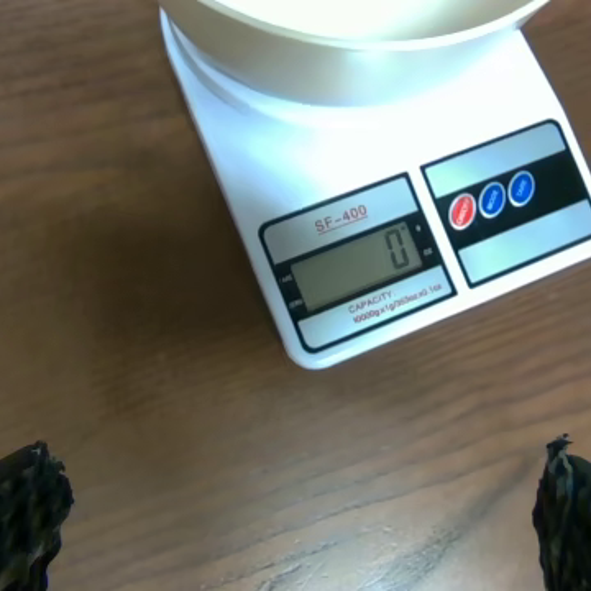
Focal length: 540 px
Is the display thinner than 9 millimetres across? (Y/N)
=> N.
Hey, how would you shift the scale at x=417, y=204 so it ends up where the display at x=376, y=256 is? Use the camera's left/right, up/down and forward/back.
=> Left by 17 millimetres, down by 22 millimetres and back by 4 millimetres.
